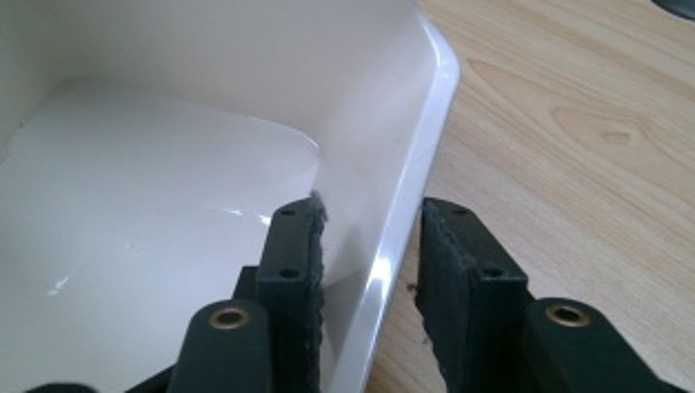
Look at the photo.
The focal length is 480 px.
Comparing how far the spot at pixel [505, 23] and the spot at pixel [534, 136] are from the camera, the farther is the spot at pixel [505, 23].
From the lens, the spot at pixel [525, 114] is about 7 inches away.
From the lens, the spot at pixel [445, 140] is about 7 inches away.
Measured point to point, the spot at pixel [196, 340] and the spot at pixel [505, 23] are 8 inches apart.
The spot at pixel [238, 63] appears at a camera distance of 7 inches.
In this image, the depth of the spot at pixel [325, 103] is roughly 7 inches.
